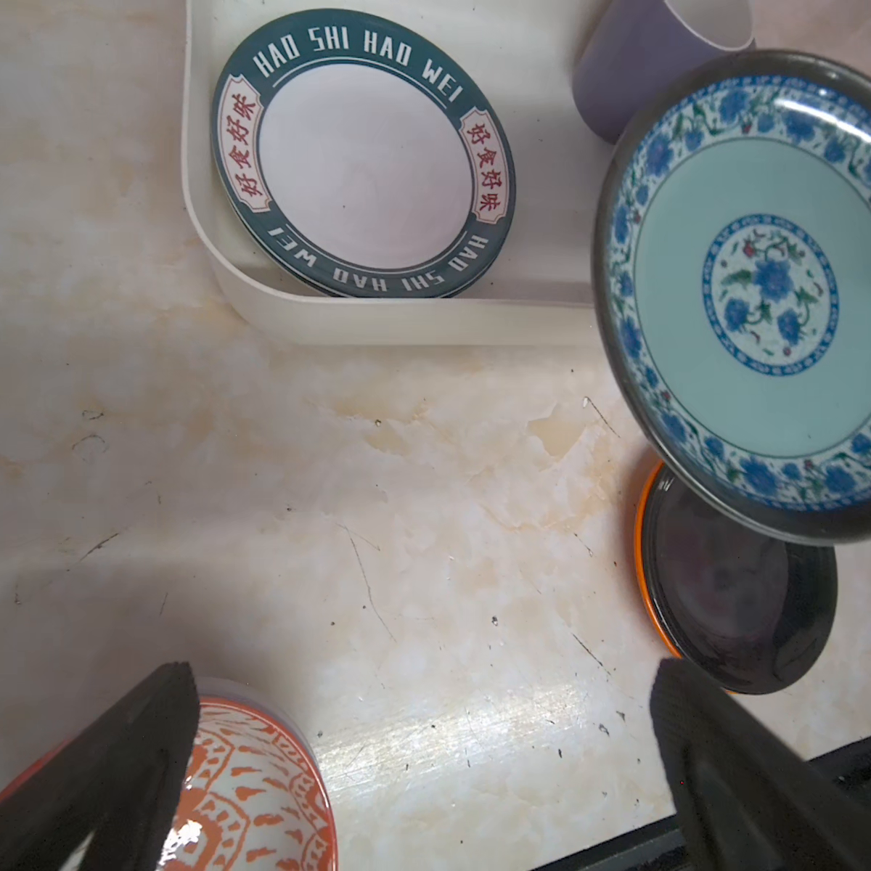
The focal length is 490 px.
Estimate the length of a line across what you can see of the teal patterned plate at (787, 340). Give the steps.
True size: about 15.0 cm
Edges: (782, 53), (782, 536)
Size in the image = 536 - 53 = 483 px
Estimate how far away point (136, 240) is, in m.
0.263
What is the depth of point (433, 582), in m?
0.273
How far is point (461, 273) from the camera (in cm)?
28.9
